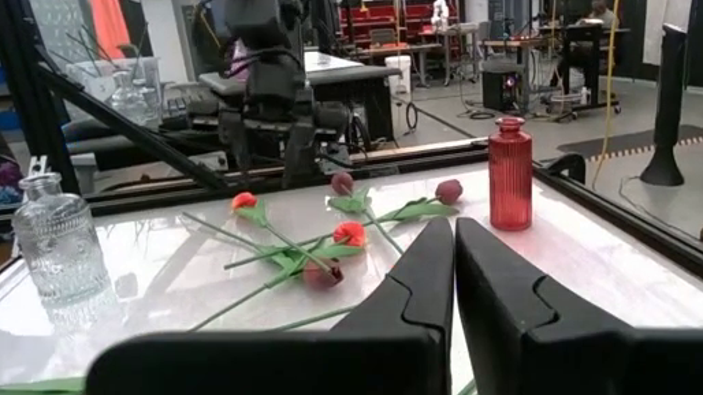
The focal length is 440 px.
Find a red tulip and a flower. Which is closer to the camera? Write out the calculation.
Red tulip: pixel (320, 279), depth ≈ 43.0 cm
Flower: pixel (449, 190), depth ≈ 62.6 cm
Compare the depths: 43.0 < 62.6
Closer: red tulip
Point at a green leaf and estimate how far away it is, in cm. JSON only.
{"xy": [255, 213], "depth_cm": 62.7}
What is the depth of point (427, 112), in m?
5.342
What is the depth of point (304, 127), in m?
0.532
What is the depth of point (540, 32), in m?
5.120
